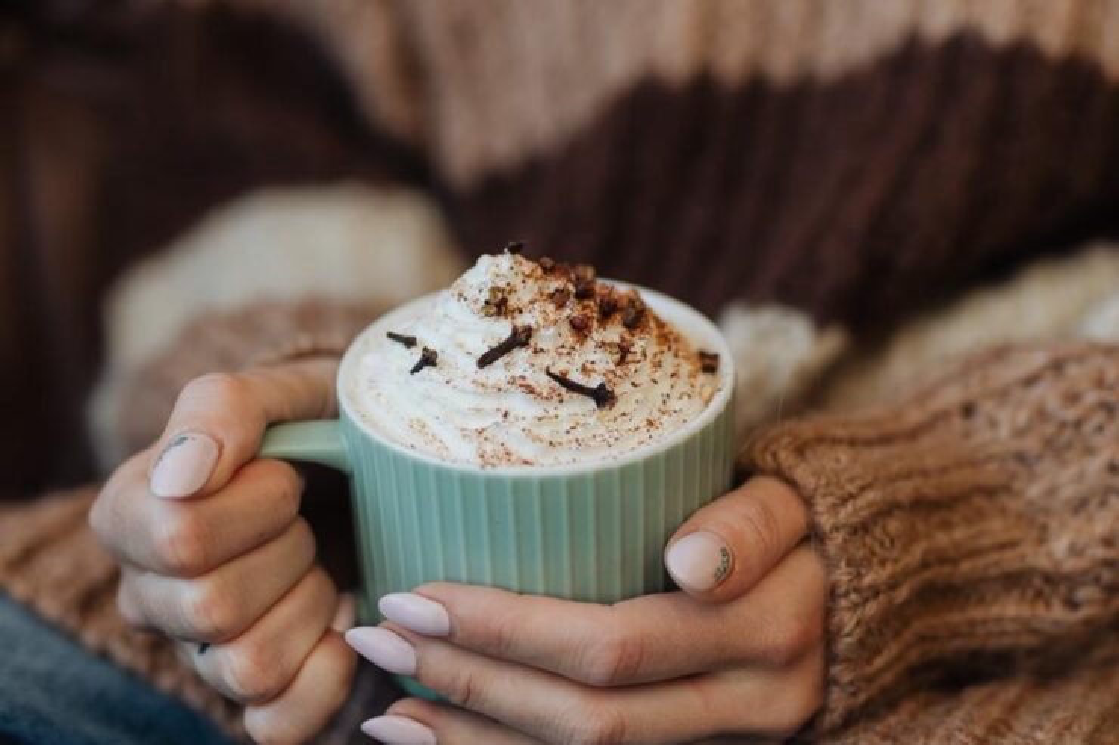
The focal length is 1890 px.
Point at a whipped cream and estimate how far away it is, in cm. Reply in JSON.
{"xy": [531, 370], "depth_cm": 43.0}
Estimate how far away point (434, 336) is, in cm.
44.1
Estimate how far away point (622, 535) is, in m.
0.43
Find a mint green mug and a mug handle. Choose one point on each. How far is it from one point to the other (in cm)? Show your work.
Mint green mug: at (519, 500), depth ≈ 41.9 cm
Mug handle: at (307, 443), depth ≈ 45.7 cm
Offset in the image plane ≈ 5.3 cm
Depth offset = 45.7 - 41.9 = 3.8 cm
Distance = sqrt(offset in the image plane^2 + depth offset^2) = sqrt(5.3^2 + 3.8^2) = 6.5 cm
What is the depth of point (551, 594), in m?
0.44
